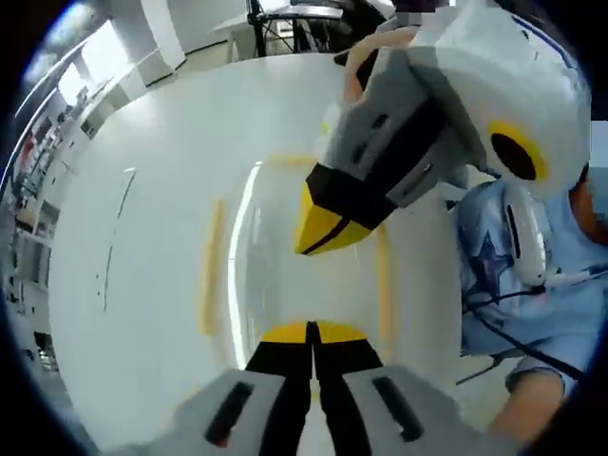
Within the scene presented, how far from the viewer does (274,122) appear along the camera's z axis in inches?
12.12

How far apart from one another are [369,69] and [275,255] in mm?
199

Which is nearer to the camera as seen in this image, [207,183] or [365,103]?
[365,103]

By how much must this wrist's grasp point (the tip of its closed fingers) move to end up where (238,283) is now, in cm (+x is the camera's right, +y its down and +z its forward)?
(-7.8, 1.4, 8.9)

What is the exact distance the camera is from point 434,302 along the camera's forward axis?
196 millimetres

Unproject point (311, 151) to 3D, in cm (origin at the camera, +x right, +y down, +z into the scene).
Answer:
(0.2, -10.9, 27.8)

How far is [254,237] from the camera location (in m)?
0.232

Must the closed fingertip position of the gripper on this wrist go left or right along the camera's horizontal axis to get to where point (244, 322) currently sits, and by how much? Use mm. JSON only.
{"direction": "left", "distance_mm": 70}

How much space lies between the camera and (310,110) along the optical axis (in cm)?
31.6

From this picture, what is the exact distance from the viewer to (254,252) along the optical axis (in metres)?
0.226

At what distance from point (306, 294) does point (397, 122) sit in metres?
0.184

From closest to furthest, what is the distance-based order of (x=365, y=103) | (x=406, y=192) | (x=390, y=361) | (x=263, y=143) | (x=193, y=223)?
(x=365, y=103) → (x=406, y=192) → (x=390, y=361) → (x=193, y=223) → (x=263, y=143)

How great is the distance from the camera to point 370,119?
0.071 meters

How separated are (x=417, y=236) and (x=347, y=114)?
20.6 centimetres

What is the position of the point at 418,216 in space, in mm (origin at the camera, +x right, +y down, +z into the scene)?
(143, -14, 237)

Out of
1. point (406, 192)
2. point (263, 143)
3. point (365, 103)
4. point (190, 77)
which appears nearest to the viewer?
point (365, 103)

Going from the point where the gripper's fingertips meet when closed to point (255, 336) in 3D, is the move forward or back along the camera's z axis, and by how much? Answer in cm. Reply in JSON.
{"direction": "forward", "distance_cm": 6.7}

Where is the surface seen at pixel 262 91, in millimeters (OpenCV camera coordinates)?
(-101, -291, 354)

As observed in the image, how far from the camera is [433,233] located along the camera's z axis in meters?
0.228

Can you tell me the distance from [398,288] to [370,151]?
0.580 ft

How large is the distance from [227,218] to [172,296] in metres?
0.132

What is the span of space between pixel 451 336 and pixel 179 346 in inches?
13.68

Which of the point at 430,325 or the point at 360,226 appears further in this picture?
the point at 430,325

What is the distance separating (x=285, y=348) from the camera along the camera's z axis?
2.87 inches

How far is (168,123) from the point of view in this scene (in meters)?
0.345

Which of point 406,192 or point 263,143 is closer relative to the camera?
point 406,192

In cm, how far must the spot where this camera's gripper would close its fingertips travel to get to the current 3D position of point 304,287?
8.7
